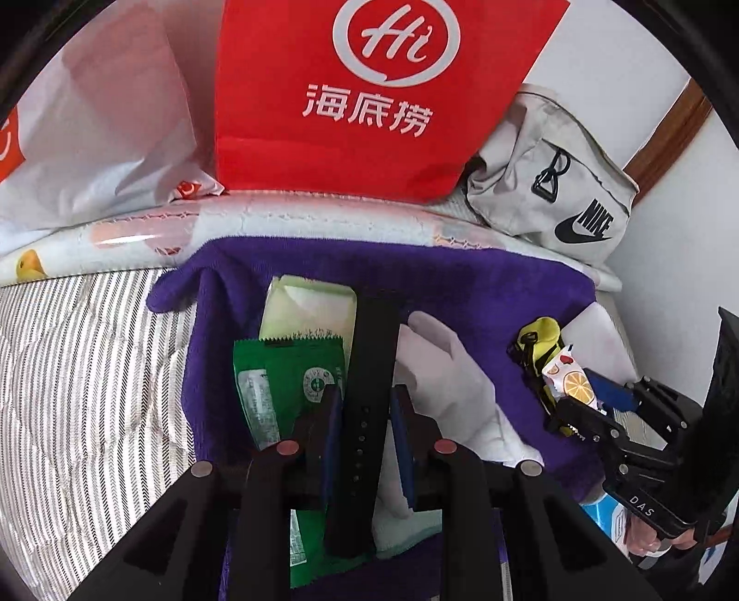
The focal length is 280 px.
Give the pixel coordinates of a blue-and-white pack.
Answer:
(609, 523)

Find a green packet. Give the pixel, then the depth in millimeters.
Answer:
(281, 384), 116 millimeters

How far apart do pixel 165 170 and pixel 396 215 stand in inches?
6.98

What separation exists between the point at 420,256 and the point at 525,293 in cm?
11.8

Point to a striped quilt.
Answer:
(82, 370)

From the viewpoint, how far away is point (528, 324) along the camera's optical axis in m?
0.23

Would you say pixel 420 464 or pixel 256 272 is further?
pixel 256 272

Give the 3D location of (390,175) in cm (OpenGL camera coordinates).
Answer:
(2.2, 12.6, -22.4)

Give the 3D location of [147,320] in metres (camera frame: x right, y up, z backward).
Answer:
(-0.138, 0.001, -0.141)

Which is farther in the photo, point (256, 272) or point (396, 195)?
point (396, 195)

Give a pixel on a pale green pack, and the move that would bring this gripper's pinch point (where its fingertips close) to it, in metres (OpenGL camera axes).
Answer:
(309, 310), offset (-0.029, 0.040, -0.015)

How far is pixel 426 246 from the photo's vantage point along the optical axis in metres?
0.19

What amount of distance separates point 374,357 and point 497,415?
0.332 ft

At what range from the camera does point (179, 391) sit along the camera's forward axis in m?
0.13

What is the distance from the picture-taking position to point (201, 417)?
101 millimetres

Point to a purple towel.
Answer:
(462, 287)

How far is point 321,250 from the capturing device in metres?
0.16

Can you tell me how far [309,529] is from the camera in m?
0.10

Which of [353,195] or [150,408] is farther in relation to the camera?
[353,195]

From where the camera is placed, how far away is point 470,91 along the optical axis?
0.500ft

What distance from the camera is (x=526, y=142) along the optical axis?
213 millimetres

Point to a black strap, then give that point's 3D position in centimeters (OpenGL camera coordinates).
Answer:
(372, 352), at (0.3, -1.4, -13.0)

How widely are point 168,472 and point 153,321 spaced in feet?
0.30
